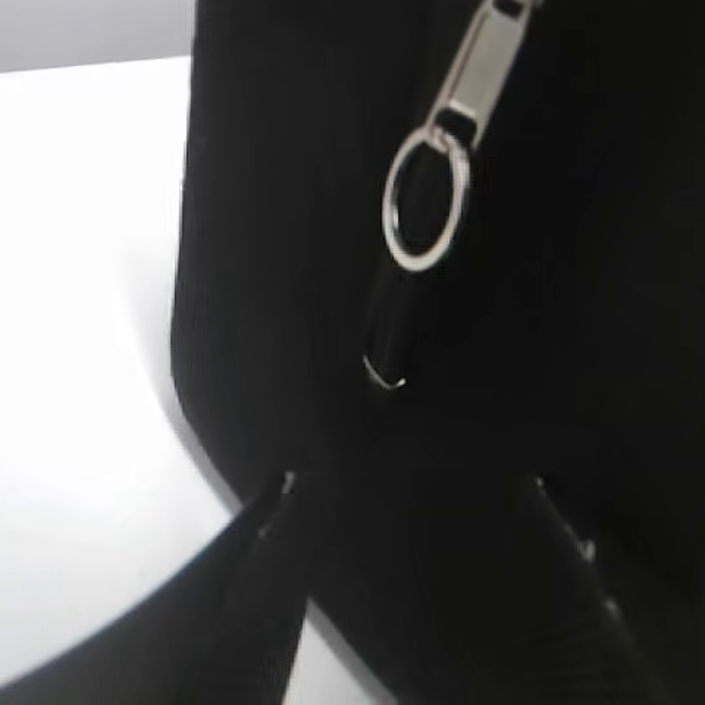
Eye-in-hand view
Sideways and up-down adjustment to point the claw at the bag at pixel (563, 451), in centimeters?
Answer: 2.4 to the right, 1.4 up
